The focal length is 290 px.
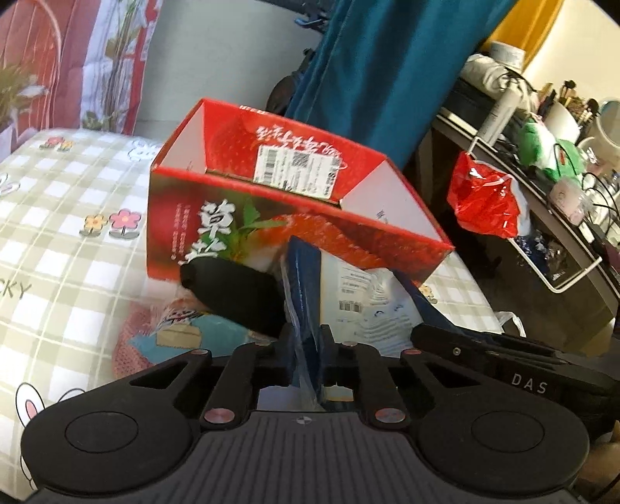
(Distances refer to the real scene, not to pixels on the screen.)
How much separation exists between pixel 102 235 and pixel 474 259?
39.81 inches

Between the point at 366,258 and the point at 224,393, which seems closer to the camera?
the point at 224,393

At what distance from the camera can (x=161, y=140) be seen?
4.868 feet

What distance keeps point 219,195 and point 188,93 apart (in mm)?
1893

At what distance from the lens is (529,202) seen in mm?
419

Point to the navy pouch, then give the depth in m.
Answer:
(364, 299), 0.206 m

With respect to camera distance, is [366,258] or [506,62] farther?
[506,62]

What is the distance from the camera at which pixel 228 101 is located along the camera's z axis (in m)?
1.738

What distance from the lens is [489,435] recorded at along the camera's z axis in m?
0.045

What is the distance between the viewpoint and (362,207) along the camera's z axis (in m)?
0.432

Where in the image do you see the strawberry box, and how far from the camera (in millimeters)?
(271, 217), 229 millimeters

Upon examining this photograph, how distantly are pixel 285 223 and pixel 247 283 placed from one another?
59mm

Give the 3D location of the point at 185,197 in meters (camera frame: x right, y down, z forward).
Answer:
(-0.091, -0.049, 0.205)

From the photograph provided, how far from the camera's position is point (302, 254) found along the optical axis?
209 mm

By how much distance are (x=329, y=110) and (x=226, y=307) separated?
469mm

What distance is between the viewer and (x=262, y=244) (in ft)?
0.816

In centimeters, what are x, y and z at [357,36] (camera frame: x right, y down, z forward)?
(9.5, -40.6, 39.9)

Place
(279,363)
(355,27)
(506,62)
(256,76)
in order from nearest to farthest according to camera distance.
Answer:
(279,363) → (355,27) → (506,62) → (256,76)

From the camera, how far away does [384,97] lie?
478mm
